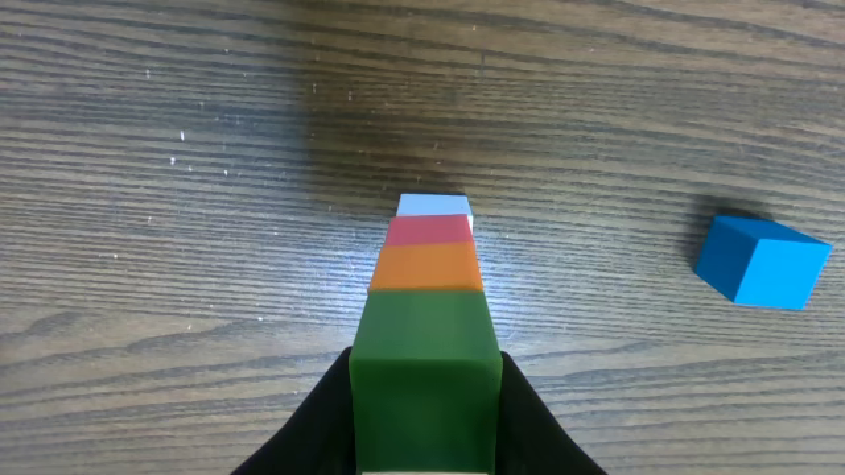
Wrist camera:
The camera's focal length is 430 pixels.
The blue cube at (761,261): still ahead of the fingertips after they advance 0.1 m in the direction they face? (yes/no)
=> No.
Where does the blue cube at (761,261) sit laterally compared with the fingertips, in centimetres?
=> Something like 11.7 cm to the right.
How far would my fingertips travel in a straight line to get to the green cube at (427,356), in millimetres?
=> 28 mm away.
